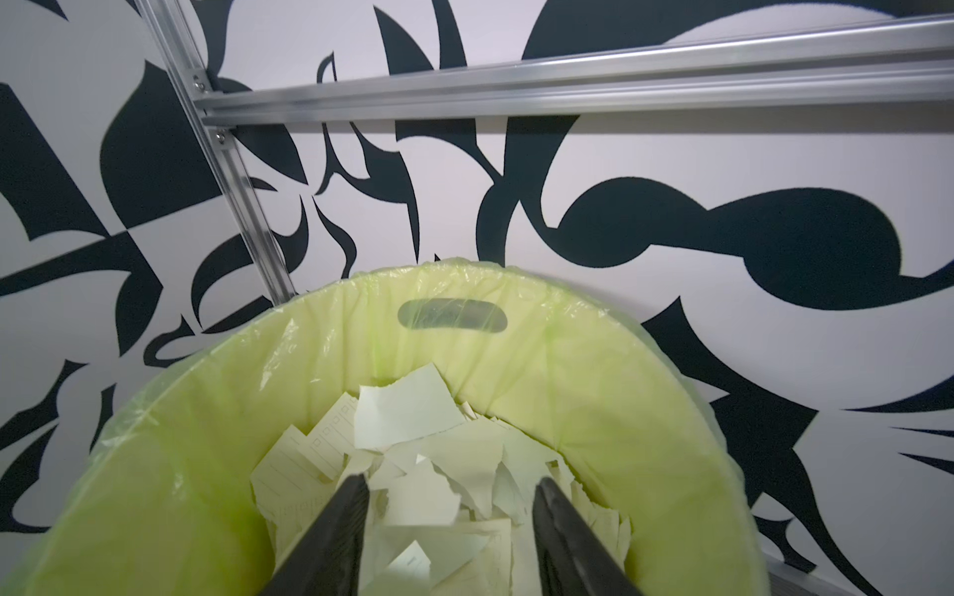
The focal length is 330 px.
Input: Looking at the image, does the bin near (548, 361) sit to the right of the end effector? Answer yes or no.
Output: yes
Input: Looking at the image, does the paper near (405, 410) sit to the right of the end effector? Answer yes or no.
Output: no
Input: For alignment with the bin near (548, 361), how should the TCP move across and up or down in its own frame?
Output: 6.2 cm right, 5.6 cm down
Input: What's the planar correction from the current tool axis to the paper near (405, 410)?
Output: 4.5 cm left, 10.5 cm down
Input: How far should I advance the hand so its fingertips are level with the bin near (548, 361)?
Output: 13.5 cm
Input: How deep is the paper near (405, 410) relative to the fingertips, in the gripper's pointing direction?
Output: 14.0 cm
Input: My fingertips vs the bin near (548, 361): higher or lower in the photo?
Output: lower
